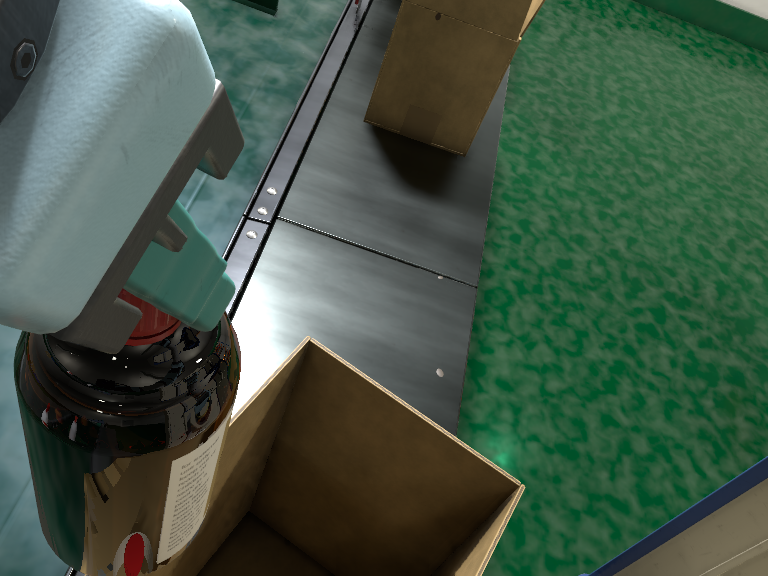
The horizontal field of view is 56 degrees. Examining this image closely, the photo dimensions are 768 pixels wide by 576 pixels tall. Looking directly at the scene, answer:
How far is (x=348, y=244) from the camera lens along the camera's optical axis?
88.9cm

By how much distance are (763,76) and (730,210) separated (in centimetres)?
116.4

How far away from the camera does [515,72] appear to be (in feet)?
8.966

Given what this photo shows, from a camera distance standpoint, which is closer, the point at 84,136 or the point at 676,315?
the point at 84,136

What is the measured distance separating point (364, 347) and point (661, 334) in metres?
1.499

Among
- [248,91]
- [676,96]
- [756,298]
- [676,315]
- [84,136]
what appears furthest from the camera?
[676,96]

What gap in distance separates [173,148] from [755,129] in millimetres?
3350

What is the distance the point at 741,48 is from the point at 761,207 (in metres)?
1.235

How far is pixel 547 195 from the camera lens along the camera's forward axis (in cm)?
231.4

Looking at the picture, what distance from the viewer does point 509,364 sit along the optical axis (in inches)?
72.14

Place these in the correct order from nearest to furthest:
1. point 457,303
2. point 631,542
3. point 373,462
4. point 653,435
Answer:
point 373,462
point 457,303
point 631,542
point 653,435

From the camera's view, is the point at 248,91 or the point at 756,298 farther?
the point at 756,298

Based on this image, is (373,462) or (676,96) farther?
(676,96)

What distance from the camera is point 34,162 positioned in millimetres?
71

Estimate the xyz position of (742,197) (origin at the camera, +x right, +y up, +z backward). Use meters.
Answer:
(1.301, 0.328, -2.631)

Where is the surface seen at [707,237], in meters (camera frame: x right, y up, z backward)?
(1.078, 0.168, -2.415)

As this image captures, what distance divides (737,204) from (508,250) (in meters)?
1.047

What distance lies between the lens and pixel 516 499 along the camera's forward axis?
0.416 meters

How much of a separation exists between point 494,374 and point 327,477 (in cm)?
130.5

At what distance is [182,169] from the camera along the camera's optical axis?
3.71 inches

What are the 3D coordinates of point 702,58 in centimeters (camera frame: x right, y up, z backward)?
(143.5, 103.4, -326.6)

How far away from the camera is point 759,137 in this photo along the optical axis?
116.21 inches

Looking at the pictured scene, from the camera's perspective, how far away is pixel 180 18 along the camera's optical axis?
0.251ft
